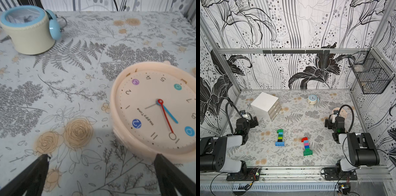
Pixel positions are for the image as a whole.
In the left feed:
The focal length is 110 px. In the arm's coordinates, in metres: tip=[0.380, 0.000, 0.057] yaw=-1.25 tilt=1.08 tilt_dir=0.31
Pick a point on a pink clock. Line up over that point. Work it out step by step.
Pink clock: pixel (165, 110)
Going straight down, the gripper lands at: (101, 166)
Offset right in the picture ≈ 0.076 m
Offset up in the picture ≈ 0.052 m
Picture right, in the arm's axes = (cos(yaw), sin(yaw)) = (cos(-1.25), sin(-1.25)) = (0.315, -0.949)
Picture up, in the arm's axes = (-sin(yaw), cos(yaw)) = (0.949, 0.315)
Move = offset right × picture right + offset up × picture up = 0.076 × (0.315, -0.949) + 0.052 × (0.949, 0.315) = (0.073, -0.056) m
Target = tip + move = (0.380, 0.000) + (0.073, -0.056) = (0.453, -0.056) m
Distance to move = √(0.073² + (-0.056)²) = 0.092 m
Already lined up (within 0.02 m)? 0.092 ≥ 0.02, so no
